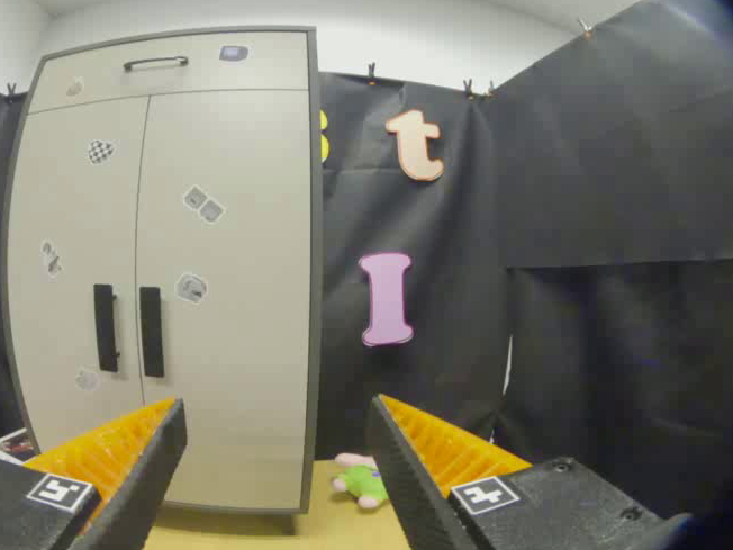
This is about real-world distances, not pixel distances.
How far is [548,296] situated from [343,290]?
66.1 cm

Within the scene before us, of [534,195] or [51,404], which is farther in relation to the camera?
[534,195]

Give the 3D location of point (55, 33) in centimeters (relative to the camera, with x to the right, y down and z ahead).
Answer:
(-134.9, -134.4, 82.7)

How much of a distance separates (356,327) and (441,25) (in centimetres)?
156.7

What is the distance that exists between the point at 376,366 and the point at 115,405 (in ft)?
2.661

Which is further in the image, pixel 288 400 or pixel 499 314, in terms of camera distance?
pixel 499 314

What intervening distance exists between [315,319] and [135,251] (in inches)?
11.20

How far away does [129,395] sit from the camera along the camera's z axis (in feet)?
1.447

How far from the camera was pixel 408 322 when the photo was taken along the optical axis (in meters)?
1.150

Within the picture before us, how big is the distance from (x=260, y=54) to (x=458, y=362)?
3.750 feet

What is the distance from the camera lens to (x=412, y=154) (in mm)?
1163

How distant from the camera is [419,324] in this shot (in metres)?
1.159

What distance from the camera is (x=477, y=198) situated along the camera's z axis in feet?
3.973

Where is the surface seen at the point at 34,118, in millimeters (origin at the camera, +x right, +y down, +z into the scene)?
(-537, -309, 356)

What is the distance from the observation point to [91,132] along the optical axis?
0.405 meters

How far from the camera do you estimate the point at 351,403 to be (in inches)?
43.44

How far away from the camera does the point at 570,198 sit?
95.1 centimetres

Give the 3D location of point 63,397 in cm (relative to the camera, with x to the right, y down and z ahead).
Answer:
(-47.9, 24.4, 40.6)

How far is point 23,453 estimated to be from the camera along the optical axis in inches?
17.11

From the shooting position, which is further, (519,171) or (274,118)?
(519,171)

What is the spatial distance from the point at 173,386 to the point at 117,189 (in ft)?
1.143
